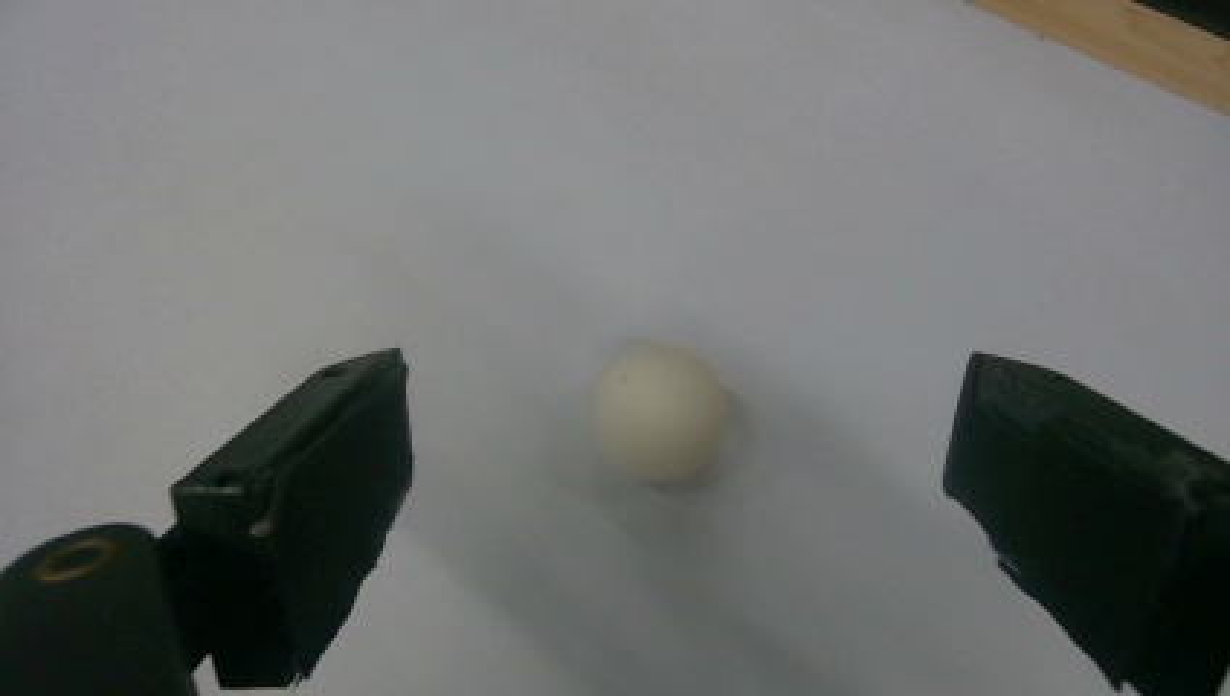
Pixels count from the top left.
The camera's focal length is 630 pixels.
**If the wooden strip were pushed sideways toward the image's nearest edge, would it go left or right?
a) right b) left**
a

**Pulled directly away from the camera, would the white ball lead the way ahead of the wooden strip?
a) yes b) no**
b

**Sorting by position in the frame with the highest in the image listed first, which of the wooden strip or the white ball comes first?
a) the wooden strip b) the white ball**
a

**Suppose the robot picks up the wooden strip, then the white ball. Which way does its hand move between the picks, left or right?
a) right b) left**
b

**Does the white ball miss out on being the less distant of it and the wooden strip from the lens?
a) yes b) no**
b

